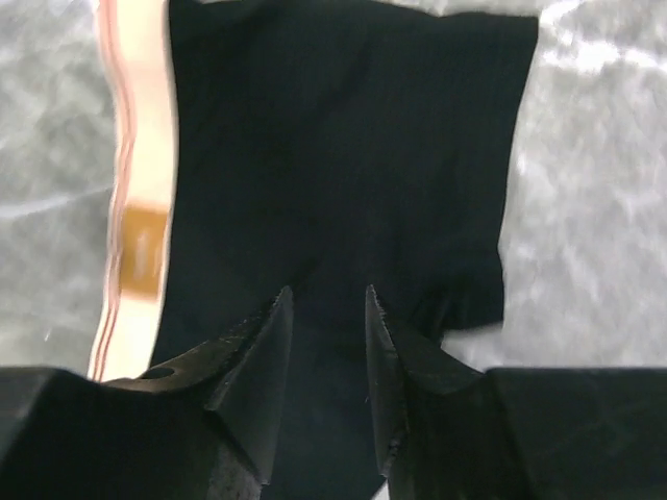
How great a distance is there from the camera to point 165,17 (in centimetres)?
20.3

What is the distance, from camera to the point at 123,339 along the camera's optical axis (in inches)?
10.47

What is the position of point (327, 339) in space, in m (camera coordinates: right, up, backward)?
(-0.008, -0.056, -0.253)

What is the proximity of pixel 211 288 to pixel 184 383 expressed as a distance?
7.44 inches

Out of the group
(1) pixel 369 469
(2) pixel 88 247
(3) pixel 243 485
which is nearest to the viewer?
(3) pixel 243 485

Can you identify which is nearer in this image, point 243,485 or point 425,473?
point 425,473

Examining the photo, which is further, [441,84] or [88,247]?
[88,247]

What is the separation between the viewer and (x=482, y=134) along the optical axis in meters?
0.213

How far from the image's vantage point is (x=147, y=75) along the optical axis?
0.206 m

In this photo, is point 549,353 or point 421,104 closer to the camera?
point 421,104

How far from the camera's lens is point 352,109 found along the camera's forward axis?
0.213 metres

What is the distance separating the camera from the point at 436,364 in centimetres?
8.1

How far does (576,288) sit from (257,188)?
0.630ft

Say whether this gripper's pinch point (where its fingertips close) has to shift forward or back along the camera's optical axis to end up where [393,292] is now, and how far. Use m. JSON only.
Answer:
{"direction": "forward", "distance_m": 0.093}

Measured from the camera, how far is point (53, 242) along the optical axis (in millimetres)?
249

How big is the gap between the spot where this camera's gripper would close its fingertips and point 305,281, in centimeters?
9.6

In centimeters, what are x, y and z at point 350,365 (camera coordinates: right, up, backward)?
(0.6, -7.4, -25.8)

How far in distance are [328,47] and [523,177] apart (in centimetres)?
12.3

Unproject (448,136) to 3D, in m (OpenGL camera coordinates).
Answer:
(0.056, 0.058, -0.214)

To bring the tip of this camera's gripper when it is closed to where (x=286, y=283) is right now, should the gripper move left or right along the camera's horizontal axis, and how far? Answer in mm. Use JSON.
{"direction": "left", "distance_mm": 28}

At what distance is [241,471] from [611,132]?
0.753 feet

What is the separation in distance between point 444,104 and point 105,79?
18.0cm

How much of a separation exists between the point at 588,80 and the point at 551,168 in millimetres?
45

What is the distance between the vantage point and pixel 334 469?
287 mm

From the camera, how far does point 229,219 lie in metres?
0.234

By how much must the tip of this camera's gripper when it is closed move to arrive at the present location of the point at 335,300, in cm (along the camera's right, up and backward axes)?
(0.2, -1.3, -9.7)

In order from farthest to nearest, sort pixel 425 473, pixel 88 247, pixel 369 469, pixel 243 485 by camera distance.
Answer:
pixel 369 469
pixel 88 247
pixel 243 485
pixel 425 473
